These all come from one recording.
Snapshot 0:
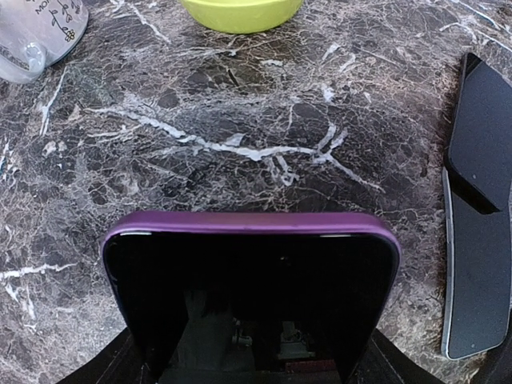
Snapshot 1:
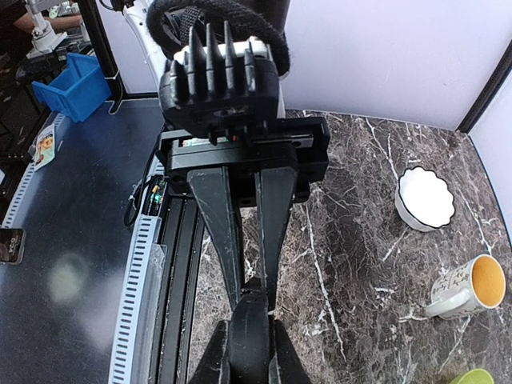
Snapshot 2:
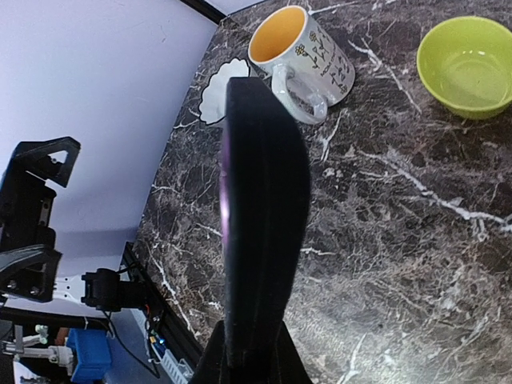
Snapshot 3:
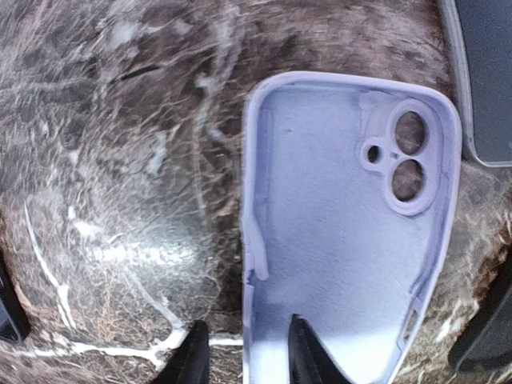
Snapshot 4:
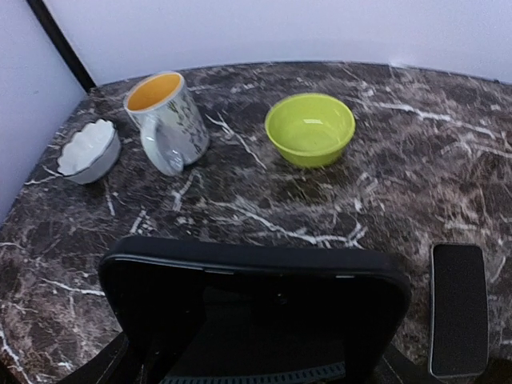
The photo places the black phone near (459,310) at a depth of 21 centimetres.
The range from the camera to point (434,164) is 31 centimetres.
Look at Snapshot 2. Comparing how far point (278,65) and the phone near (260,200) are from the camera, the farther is point (278,65).
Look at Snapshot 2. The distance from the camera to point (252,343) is 6 centimetres.
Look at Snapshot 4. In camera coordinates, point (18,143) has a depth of 53 centimetres.
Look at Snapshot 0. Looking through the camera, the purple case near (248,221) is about 6 centimetres away.
